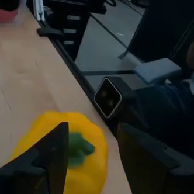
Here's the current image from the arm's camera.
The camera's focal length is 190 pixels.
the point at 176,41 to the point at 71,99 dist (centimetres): 210.6
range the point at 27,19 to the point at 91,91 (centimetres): 27.0
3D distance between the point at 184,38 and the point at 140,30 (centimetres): 50.1
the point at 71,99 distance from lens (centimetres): 28.2
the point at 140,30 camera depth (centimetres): 229.0
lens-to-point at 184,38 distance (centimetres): 203.5
